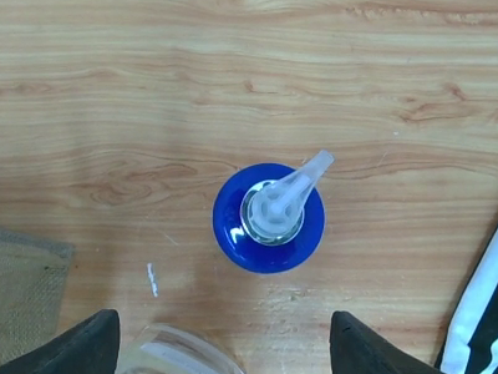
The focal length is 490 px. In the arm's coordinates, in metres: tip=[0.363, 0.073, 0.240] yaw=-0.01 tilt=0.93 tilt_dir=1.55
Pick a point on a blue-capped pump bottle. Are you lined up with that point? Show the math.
Blue-capped pump bottle: at (270, 217)
Where the gripper would land, going straight down: (232, 302)
Offset right in the image ~ 0.018 m
Offset up in the image ~ 0.039 m
Image right, in the arm's axes = (cos(yaw), sin(yaw)) = (cos(-0.01), sin(-0.01)) = (1.000, -0.010)
Image up, in the arm's axes = (-sin(yaw), cos(yaw)) = (0.010, 1.000)
Move = offset right * image right + offset up * image up = 0.018 * (1.000, -0.010) + 0.039 * (0.010, 1.000) = (0.018, 0.039) m
New position = tip + move = (0.363, 0.073) + (0.018, 0.039) = (0.381, 0.112) m
Length of the move = sqrt(0.018**2 + 0.039**2) = 0.043 m
Lined up (within 0.02 m)? 0.043 >= 0.02, so no
